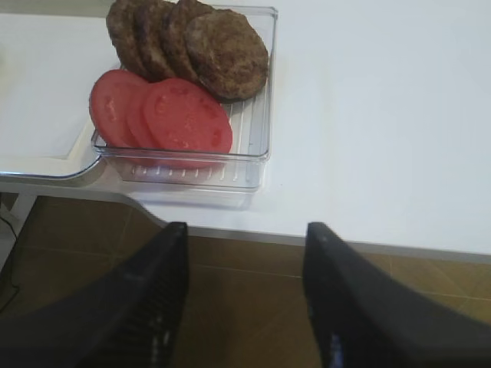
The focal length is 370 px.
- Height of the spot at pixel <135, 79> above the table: 5.0 cm
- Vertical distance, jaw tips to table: 15.1 cm
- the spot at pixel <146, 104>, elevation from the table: 5.2 cm
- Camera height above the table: 26.6 cm
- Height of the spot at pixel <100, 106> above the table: 6.3 cm
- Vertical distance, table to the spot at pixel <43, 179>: 2.2 cm
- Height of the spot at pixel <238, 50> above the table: 3.6 cm
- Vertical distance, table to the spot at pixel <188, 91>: 3.6 cm
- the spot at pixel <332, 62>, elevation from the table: 0.0 cm
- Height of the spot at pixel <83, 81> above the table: 0.0 cm
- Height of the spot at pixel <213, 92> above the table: 2.5 cm
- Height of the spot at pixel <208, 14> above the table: 6.5 cm
